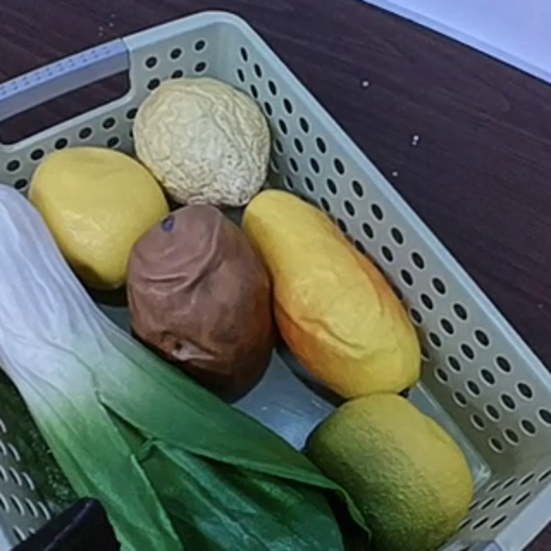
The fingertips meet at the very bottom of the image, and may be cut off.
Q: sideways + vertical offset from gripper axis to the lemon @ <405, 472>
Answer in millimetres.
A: Go 15mm right and 79mm down.
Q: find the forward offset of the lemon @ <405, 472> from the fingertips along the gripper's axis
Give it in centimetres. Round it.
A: 8cm ahead.
